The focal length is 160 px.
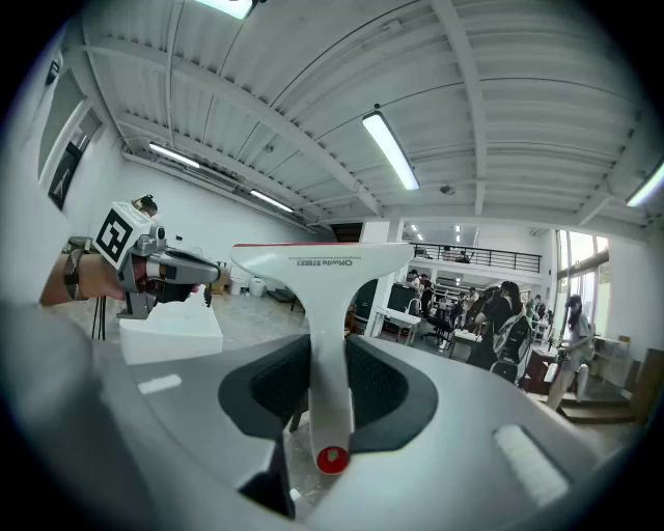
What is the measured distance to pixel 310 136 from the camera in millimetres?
1810

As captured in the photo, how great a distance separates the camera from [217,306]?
8.934 ft

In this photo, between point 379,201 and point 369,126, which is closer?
point 369,126

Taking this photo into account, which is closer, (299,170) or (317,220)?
(299,170)

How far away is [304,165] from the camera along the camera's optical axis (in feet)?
8.267

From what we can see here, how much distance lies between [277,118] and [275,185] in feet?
6.350

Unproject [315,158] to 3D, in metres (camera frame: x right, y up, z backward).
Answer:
(-0.232, 1.466, -2.015)

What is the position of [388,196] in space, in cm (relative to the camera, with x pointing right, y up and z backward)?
(110.5, 126.3, -287.6)

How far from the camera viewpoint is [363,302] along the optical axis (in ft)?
11.631

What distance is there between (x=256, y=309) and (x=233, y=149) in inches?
131.66

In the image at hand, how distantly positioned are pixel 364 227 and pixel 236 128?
3.326 m

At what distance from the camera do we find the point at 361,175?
2468mm

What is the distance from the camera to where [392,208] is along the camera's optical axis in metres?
3.216

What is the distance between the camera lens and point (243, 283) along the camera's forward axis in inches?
179.55

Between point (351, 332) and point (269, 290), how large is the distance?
3.362m

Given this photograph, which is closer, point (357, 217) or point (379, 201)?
point (379, 201)

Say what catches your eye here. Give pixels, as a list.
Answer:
- squeegee (316, 272)

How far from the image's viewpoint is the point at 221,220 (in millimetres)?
3938
